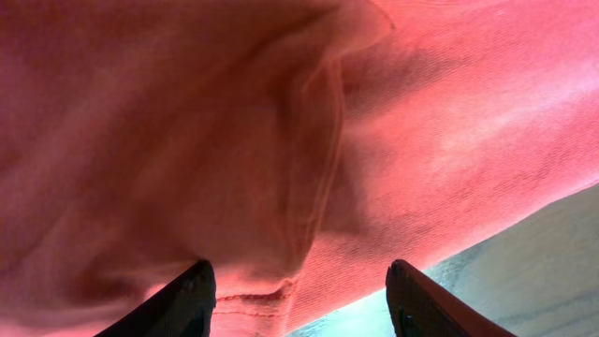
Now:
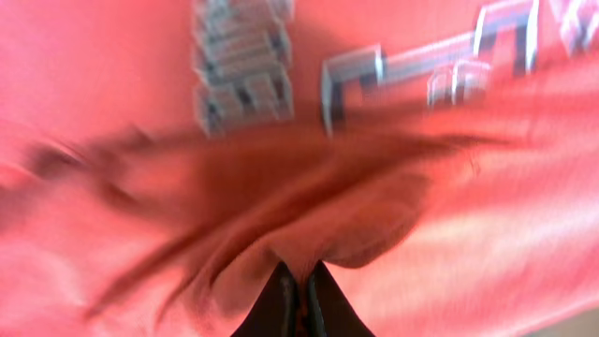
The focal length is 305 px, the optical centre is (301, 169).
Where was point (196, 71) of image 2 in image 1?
out of view
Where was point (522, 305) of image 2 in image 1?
[475, 208]
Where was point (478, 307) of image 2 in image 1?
[423, 218]
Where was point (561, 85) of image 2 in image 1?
out of view
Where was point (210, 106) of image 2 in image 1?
out of view
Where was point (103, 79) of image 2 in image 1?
out of view
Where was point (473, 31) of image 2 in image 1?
out of view
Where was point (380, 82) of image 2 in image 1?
out of view
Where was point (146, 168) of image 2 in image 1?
out of view
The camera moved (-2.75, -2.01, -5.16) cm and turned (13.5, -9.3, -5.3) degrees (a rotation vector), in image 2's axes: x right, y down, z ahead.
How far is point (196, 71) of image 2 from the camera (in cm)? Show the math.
Match in image 1: out of view, so can't triangulate
Estimated depth ≈ 14.3 cm
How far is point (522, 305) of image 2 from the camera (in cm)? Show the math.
Match in image 1: (475, 208)
Lens distortion: small
With the camera's turn undone = (475, 208) rotated by (-13.5, 9.3, 5.3) degrees = (556, 317)
Parallax in x = 556 - 522 = 34 px
Pixels from centre = 556 - 301 = 255 px
Depth = (focal length × move right - pixels from centre × move ahead) / parallax = (305 × (-2.75) - 255 × (-5.16)) / 34 = (-838.75 - (-1315.8)) / 34 = 477.05 / 34 = 14.0 cm
